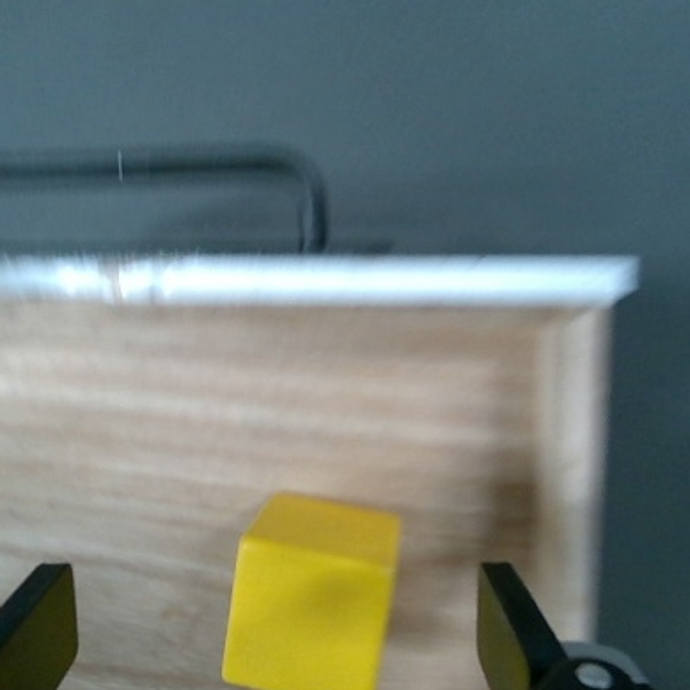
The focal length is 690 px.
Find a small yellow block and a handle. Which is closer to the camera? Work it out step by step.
Small yellow block: pixel (316, 559), depth ≈ 22.6 cm
Handle: pixel (132, 165), depth ≈ 35.6 cm
Compare the depths: 22.6 < 35.6
Answer: small yellow block
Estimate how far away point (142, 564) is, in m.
0.310
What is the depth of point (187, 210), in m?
0.360
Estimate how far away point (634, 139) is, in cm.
32.5
